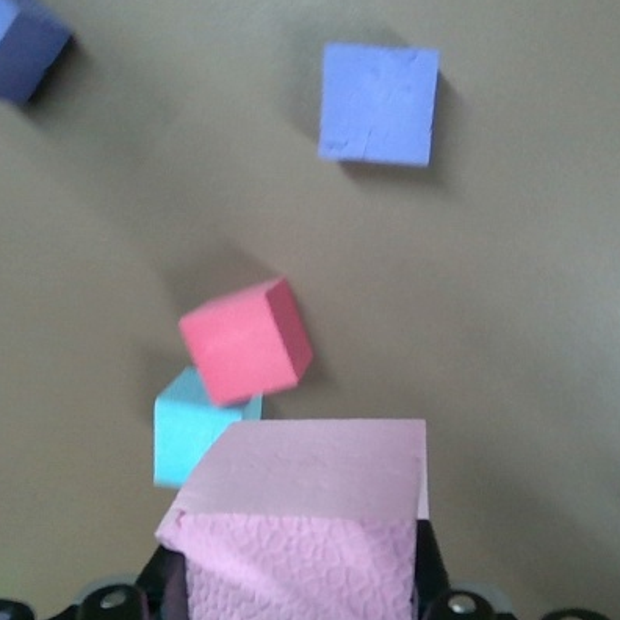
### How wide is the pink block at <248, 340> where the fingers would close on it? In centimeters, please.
7.6 centimetres.

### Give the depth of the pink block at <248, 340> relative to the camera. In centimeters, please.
37.6 centimetres.

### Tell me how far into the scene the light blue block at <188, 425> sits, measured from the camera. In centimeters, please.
39.6 centimetres.

